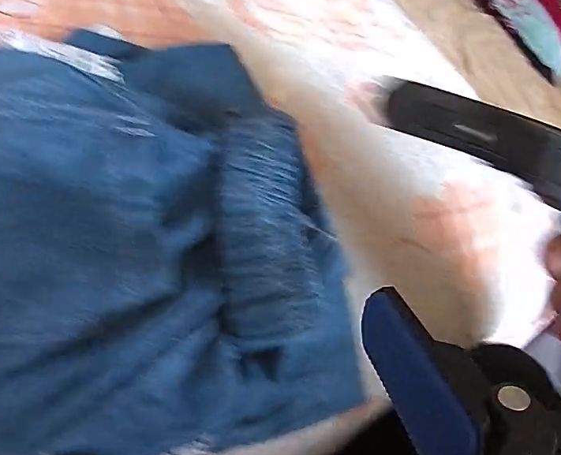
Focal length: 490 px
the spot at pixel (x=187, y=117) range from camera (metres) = 0.234
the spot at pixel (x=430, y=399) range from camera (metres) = 0.085
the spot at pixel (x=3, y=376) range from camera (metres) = 0.138
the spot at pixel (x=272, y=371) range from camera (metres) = 0.203
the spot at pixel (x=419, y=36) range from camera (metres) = 0.575
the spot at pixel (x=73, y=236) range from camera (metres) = 0.172
